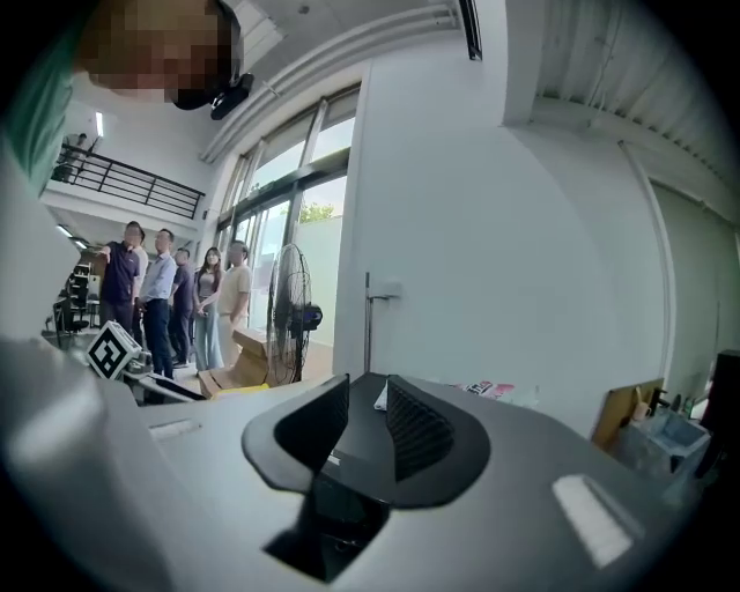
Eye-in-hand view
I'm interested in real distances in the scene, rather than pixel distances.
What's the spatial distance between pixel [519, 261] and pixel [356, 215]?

about 38.7 in

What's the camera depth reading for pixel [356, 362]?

about 39.4 in

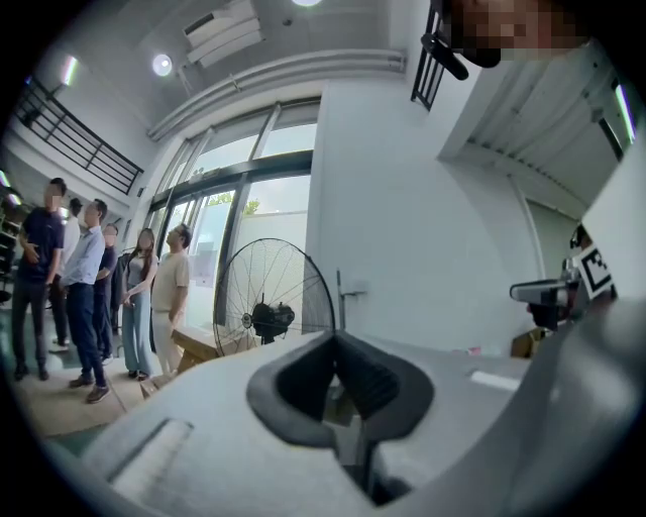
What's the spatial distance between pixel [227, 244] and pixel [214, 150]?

about 79.2 in

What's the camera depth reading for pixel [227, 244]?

about 55.2 in

